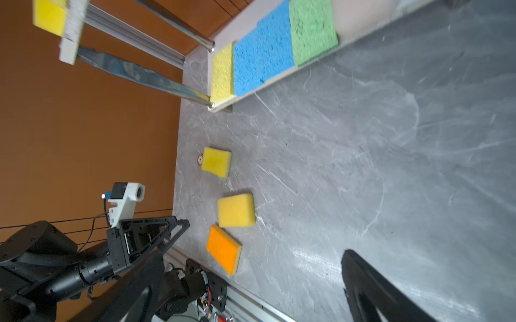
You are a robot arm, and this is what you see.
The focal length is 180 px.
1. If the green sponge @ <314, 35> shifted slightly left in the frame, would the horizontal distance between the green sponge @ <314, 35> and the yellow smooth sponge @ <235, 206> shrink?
yes
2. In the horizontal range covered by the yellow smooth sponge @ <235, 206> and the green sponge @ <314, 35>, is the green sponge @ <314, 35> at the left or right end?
right
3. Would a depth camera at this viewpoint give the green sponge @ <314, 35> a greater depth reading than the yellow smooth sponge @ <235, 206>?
no
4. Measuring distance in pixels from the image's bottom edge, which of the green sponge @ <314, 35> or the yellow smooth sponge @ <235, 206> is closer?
the yellow smooth sponge
